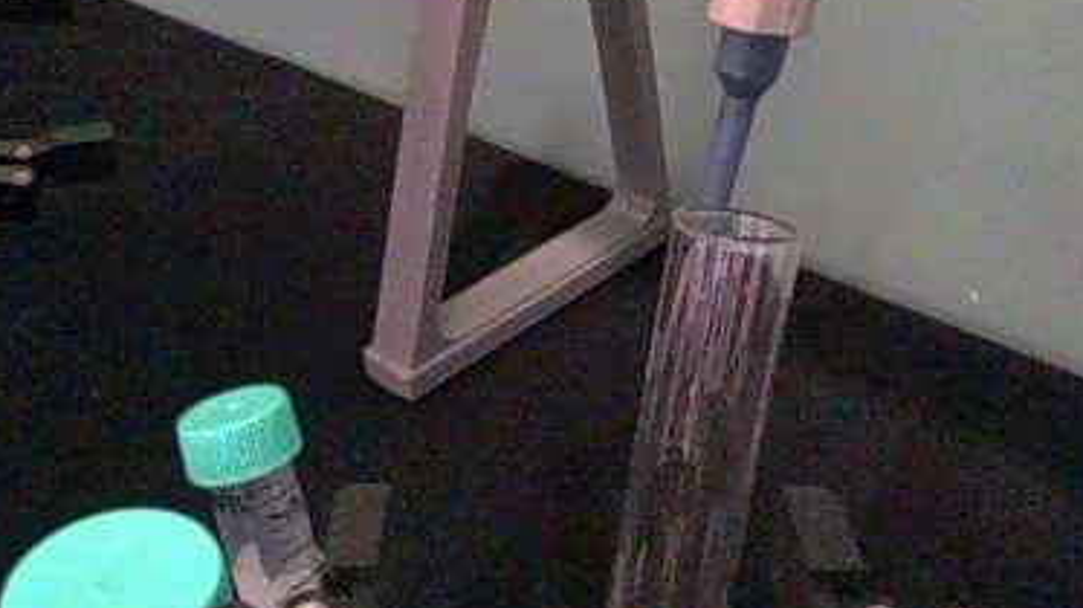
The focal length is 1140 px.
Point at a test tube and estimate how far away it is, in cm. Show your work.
Pixel: (731, 264)
Edges: (628, 476), (748, 498)
Apparent size = √((748 − 628)² + (498 − 476)²) = 122 px
Physical size ≈ 1.7 cm
Distance = focal length × physical size ÷ apparent size = 1140 × 1.7 ÷ 122 = 15.9 cm
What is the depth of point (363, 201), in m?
0.552
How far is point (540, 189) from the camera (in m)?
0.561
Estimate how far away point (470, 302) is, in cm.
44.9
